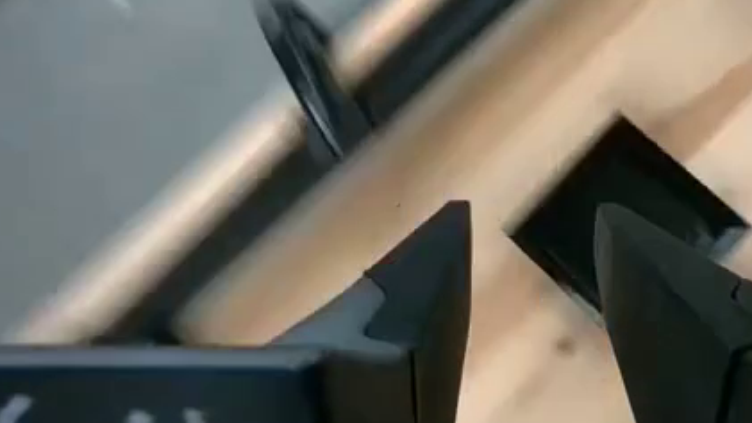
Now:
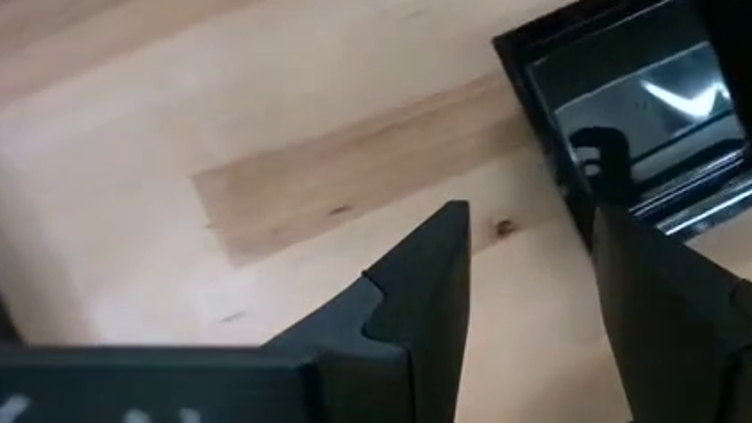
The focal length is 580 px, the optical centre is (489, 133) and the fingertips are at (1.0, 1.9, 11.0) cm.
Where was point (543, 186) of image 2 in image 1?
[579, 313]
